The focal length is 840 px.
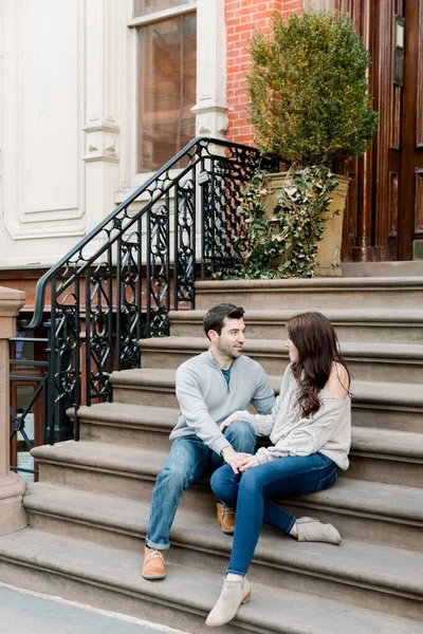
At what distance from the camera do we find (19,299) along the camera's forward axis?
4.98m

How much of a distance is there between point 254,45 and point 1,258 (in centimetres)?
454

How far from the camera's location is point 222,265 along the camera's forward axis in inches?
274

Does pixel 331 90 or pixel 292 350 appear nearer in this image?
pixel 292 350

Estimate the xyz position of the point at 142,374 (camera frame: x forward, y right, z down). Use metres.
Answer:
(5.80, -0.48, 0.40)

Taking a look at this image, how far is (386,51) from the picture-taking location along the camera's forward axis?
714 centimetres

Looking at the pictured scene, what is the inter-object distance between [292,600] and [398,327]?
203cm

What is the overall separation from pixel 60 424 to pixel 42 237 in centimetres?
425

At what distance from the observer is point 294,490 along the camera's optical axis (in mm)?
3990

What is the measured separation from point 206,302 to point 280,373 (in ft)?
4.46

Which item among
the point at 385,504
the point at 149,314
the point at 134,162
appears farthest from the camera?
the point at 134,162

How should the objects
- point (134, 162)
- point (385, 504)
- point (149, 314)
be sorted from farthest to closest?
point (134, 162)
point (149, 314)
point (385, 504)

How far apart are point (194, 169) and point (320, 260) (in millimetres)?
1248

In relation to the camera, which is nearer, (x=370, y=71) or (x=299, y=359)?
(x=299, y=359)

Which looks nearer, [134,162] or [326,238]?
[326,238]

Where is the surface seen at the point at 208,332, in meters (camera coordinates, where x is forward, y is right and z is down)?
(4.45, -0.01, 0.08)

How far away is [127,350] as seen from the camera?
620 cm

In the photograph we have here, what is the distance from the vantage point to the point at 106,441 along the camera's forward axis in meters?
5.50

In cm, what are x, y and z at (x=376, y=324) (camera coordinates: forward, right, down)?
(527, 103, 5)

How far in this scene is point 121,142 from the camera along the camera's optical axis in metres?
8.95

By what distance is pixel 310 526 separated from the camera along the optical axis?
13.0 ft

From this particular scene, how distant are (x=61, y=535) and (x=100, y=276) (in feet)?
6.51

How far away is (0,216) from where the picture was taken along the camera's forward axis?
10055mm
